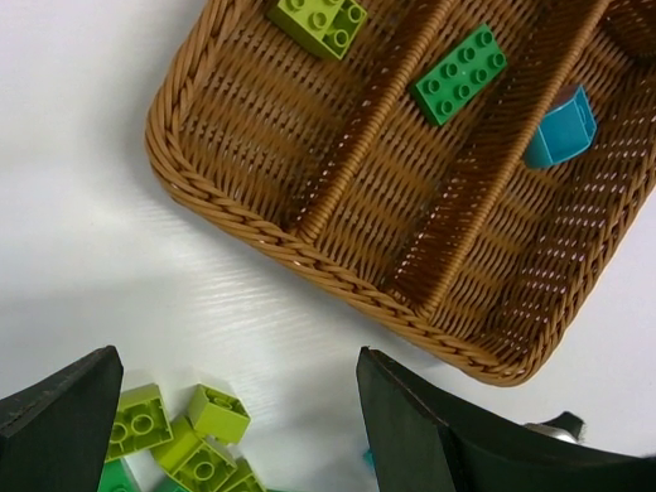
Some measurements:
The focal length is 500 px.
Query: Could you tell me the width of the green lego located at (x=444, y=91)? (in meters)
Result: about 0.031 metres
Query: Find the depth of the green lego located at (x=444, y=91). (in meters)
Result: about 0.314 metres
Query: What's the depth to the wicker tray located at (x=449, y=239)? (in meters)
Result: about 0.303 metres
Query: What's the spatial distance between the wicker tray located at (x=449, y=239) and the green lego located at (x=444, y=91)? (in meters)
Result: about 0.097 metres
